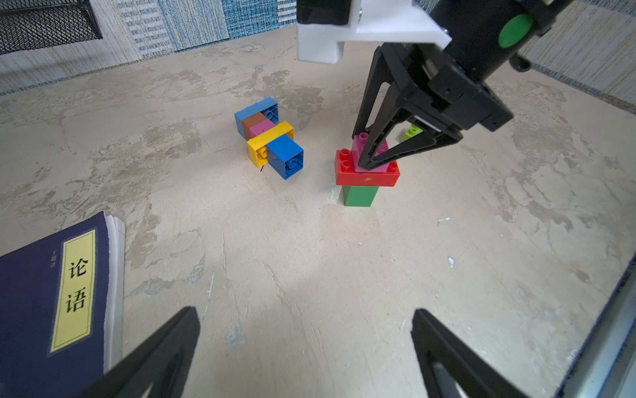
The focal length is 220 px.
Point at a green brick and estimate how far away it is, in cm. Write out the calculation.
Position in the image: (358, 195)
Edges: (343, 196), (374, 196)
Size in pixels = 374 − 343 = 31 px
True size ≈ 3.4 cm
Distance = focal length × true size ÷ size in pixels = 220 × 3.4 ÷ 31 = 24.1 cm
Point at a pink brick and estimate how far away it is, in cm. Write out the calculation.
Position in the image: (266, 125)
Edges: (249, 134), (271, 122)
Size in pixels = √((271 − 249)² + (134 − 122)²) = 25 px
True size ≈ 3.3 cm
Distance = focal length × true size ÷ size in pixels = 220 × 3.3 ÷ 25 = 29.0 cm
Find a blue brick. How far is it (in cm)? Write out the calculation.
Position in the image: (286, 154)
Edges: (271, 141), (299, 170)
Size in pixels = √((299 − 271)² + (170 − 141)²) = 40 px
True size ≈ 4.9 cm
Distance = focal length × true size ÷ size in pixels = 220 × 4.9 ÷ 40 = 26.9 cm
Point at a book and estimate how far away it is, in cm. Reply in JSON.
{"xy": [63, 275], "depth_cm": 19.9}
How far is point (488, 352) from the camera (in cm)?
18.6
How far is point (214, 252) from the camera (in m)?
0.230
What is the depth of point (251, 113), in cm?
31.0
